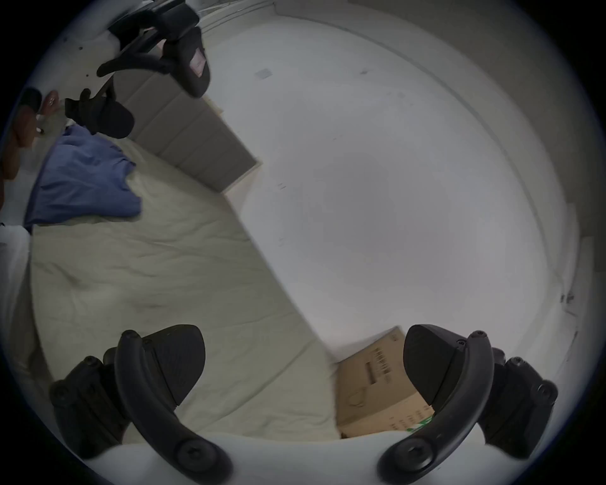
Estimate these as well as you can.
* **the surface at (x=194, y=236) → the surface at (x=361, y=368) length (cm):** 106.4
* **the surface at (x=343, y=90) → the surface at (x=326, y=243) length (cm):** 133.9
* **the surface at (x=237, y=166) → the surface at (x=329, y=209) length (cm):** 70.4
* **sensor-to-surface at (x=329, y=209) distance (cm):** 114.7
* **the surface at (x=361, y=368) camera distance (cm):** 82.6
* **distance camera to the surface at (x=326, y=243) (cm):** 114.0
